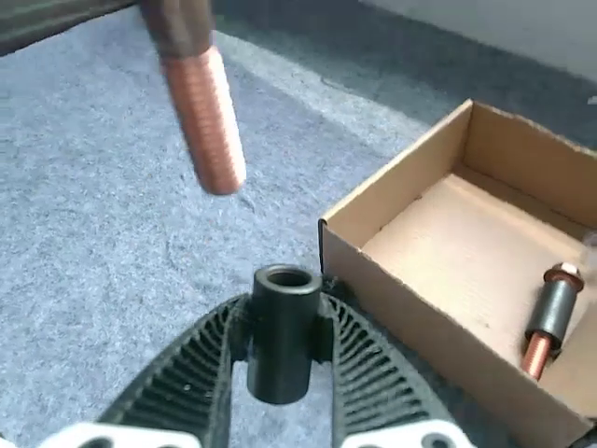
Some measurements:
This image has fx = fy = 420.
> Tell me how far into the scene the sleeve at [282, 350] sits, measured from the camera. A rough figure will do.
Roughly 5 inches.
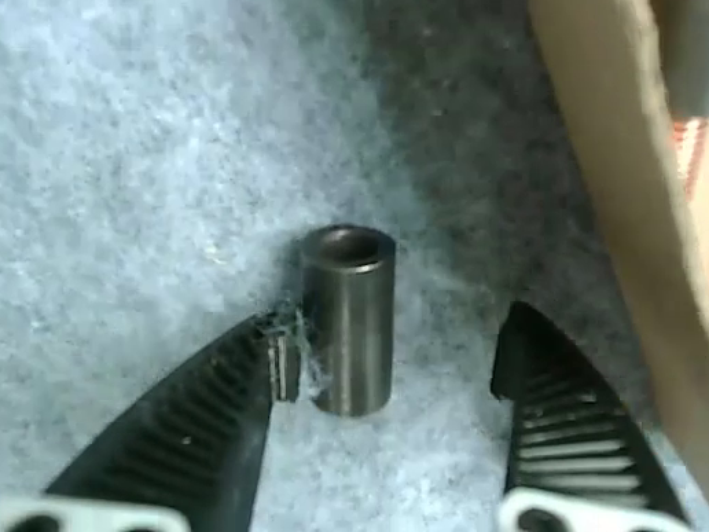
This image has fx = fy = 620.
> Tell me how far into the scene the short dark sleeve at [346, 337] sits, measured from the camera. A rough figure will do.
Roughly 4 inches.
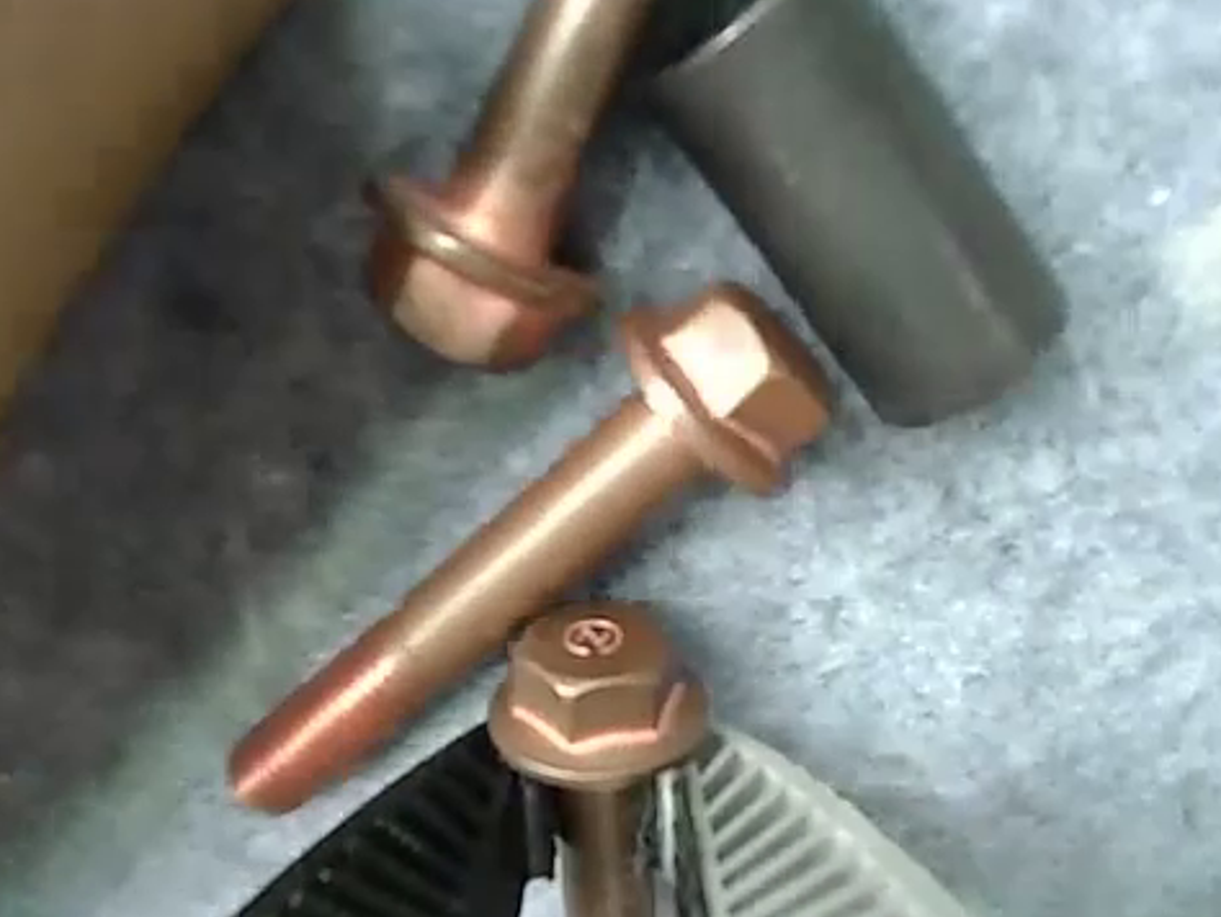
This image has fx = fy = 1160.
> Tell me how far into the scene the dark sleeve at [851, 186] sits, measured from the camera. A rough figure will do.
Roughly 4 inches.
